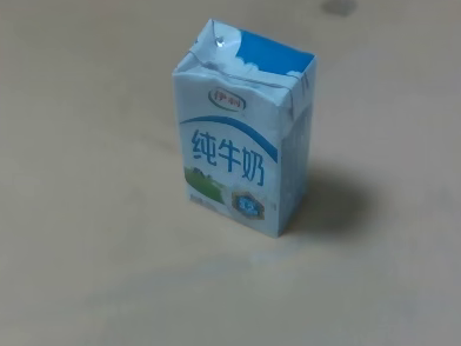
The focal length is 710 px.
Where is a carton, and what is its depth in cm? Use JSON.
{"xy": [244, 85], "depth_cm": 34.4}
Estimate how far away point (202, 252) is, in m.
0.419
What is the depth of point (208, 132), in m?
0.377
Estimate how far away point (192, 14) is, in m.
0.533
